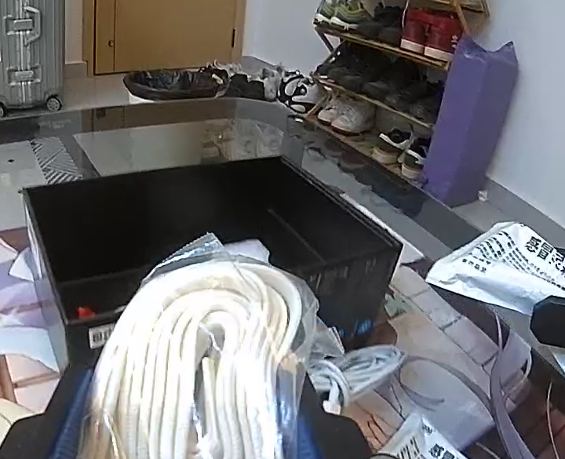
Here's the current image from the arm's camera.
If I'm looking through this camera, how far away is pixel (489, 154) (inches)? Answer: That's 62.5 inches.
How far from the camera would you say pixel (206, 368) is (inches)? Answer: About 4.3 inches.
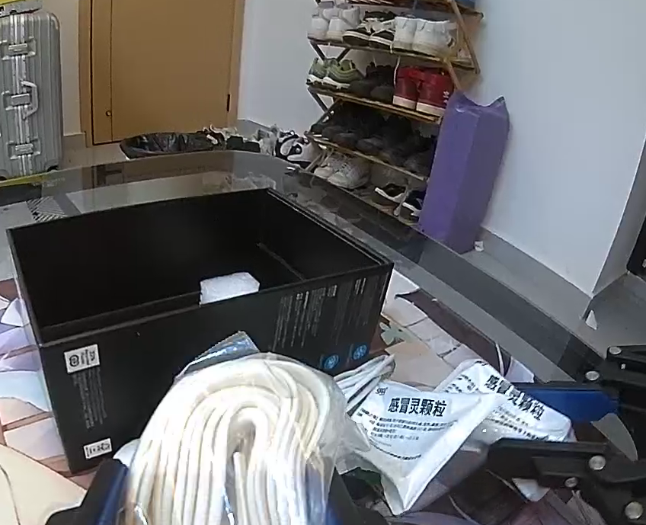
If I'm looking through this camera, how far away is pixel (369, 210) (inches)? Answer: That's 22.0 inches.
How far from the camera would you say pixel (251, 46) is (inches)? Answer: About 98.4 inches.
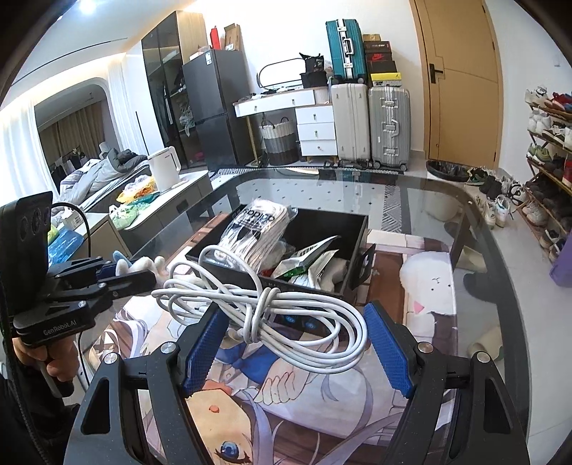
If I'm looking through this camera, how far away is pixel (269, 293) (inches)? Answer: That's 4.3 inches.
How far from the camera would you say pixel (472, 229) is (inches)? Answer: About 12.1 inches.
